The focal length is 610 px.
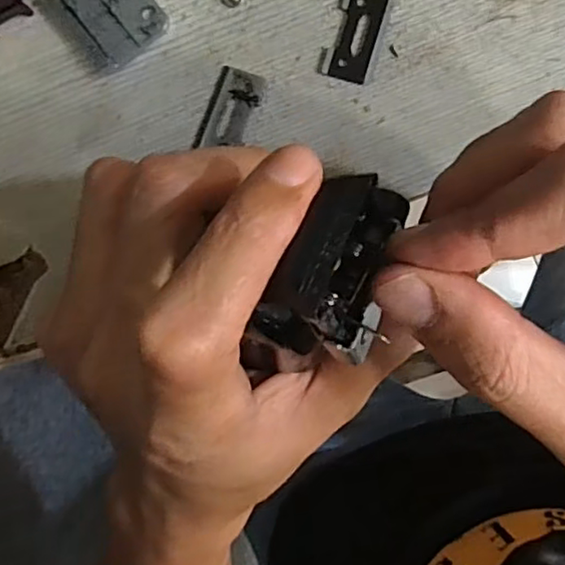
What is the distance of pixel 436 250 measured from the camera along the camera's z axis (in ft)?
0.431

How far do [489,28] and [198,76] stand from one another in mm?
124

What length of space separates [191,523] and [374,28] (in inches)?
7.73

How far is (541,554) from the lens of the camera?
36.8cm

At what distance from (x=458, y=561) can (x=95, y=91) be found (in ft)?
1.137

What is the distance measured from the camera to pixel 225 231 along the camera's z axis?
0.129 m

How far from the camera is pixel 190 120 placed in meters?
0.260

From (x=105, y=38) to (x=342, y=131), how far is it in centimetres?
10.8

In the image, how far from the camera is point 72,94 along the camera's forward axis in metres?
0.271

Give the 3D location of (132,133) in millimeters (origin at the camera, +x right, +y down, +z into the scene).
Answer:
(-62, -66, 267)

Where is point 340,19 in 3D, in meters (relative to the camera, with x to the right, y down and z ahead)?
(0.025, -0.112, 0.242)

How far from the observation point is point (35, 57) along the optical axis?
0.898ft

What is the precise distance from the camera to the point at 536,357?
135 millimetres

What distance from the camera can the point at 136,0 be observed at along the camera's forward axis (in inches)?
10.19

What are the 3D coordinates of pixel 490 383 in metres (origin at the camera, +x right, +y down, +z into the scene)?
(0.047, 0.021, 0.135)

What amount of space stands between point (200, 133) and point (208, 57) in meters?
0.033

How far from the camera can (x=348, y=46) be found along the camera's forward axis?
24.1 centimetres
